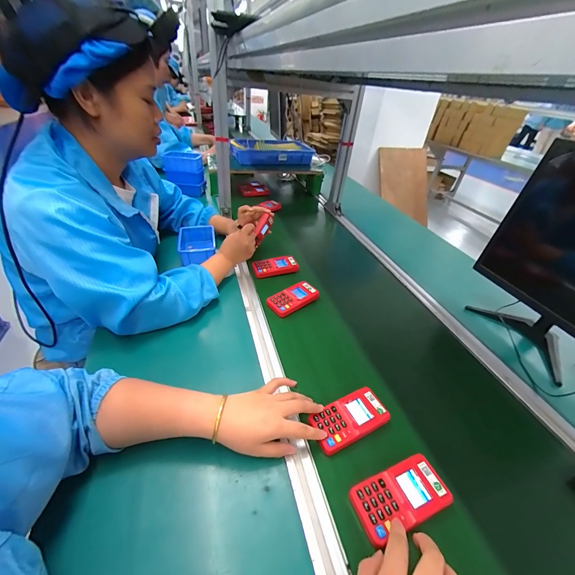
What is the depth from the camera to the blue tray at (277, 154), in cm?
125.8
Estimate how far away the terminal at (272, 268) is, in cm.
74.9
